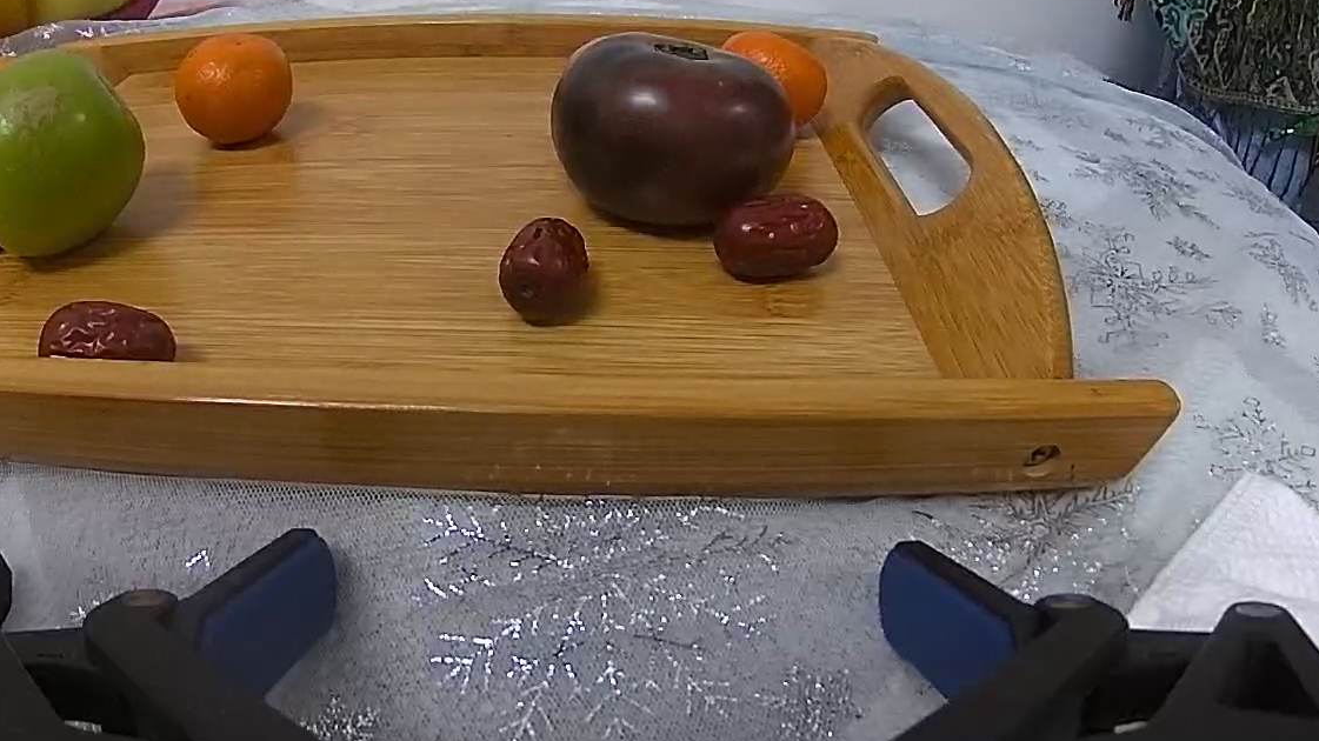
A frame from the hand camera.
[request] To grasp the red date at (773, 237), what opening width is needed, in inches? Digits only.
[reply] 0.8
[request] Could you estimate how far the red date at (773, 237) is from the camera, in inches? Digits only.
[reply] 8.2
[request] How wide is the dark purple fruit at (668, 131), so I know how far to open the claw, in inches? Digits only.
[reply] 2.5
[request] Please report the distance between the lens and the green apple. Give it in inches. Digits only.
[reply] 7.5
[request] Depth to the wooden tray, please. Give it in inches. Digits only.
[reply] 8.5
